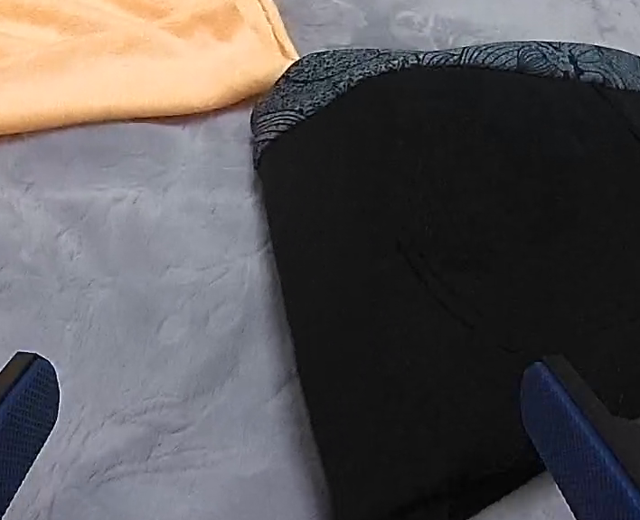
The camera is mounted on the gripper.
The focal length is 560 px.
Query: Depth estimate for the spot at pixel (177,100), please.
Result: 27.9 cm
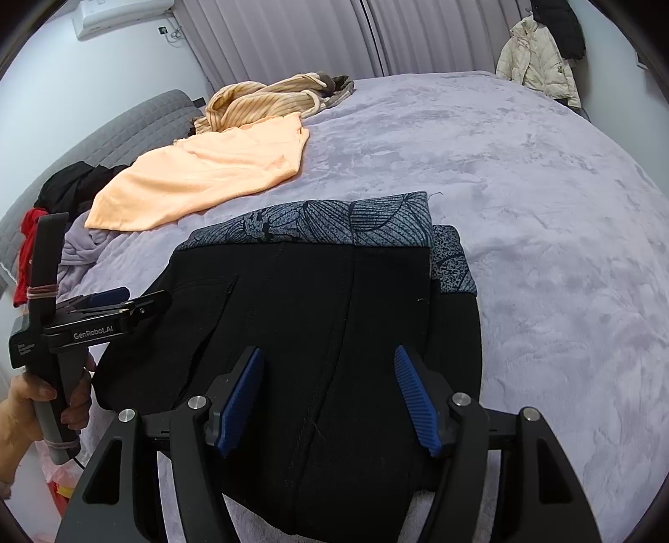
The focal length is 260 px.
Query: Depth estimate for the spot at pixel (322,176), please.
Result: 36.1 cm
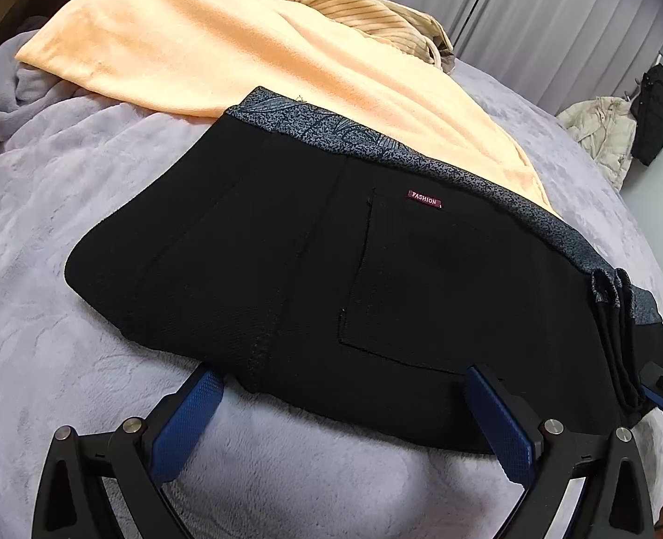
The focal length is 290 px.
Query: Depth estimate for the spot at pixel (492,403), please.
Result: 7.7 cm
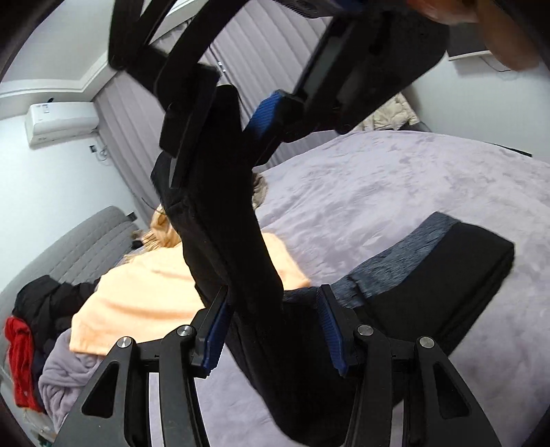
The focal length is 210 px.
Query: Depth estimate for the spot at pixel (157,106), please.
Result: 148.1 cm
